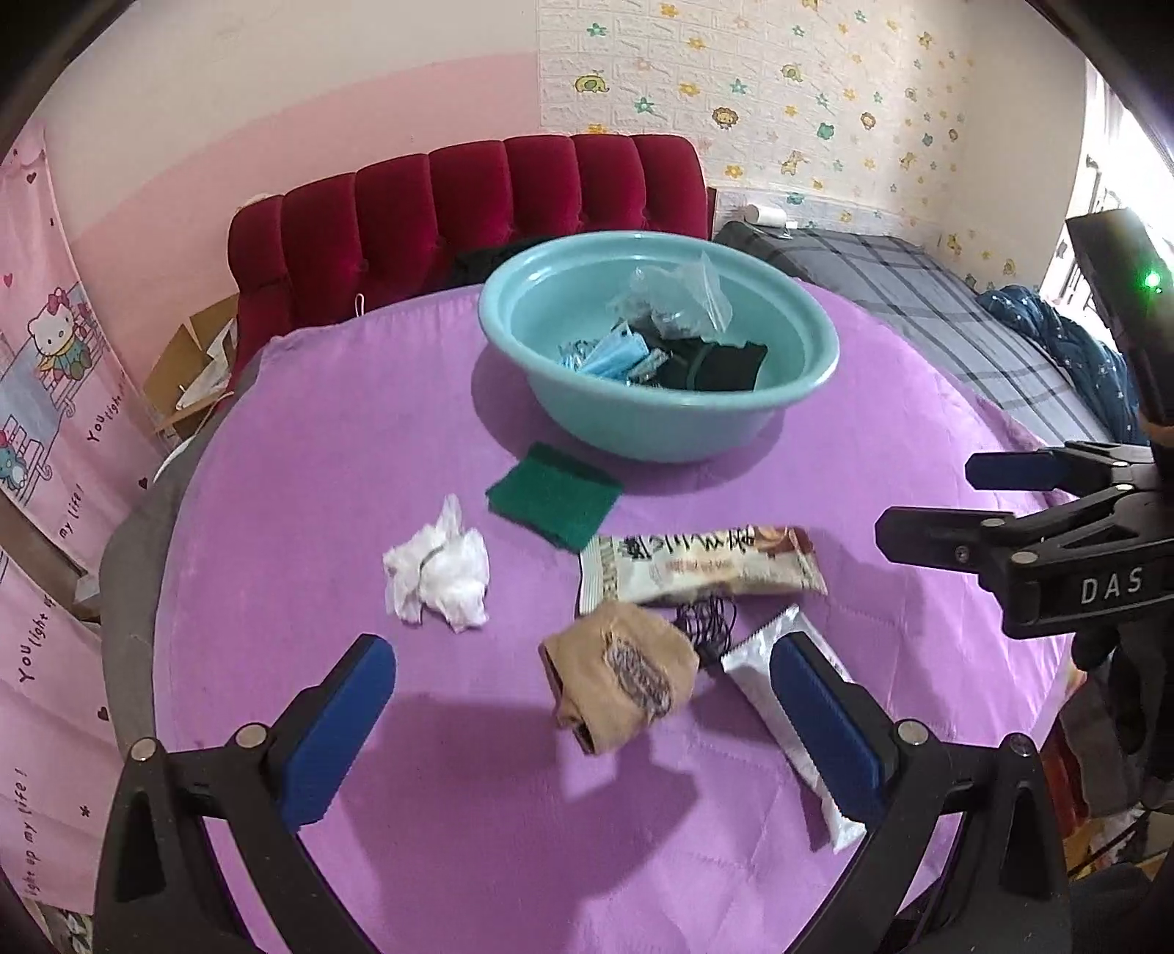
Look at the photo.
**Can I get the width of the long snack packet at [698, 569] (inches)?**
Roughly 1.5 in.

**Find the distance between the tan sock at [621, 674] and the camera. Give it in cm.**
That's 20.3 cm.

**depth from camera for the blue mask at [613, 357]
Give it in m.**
Approximately 0.334 m.

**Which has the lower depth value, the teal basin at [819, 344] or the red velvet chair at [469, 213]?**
The teal basin sits closer.

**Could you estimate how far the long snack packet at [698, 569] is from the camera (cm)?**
Around 25.0 cm.

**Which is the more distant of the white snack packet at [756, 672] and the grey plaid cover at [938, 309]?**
The grey plaid cover lies farther out.

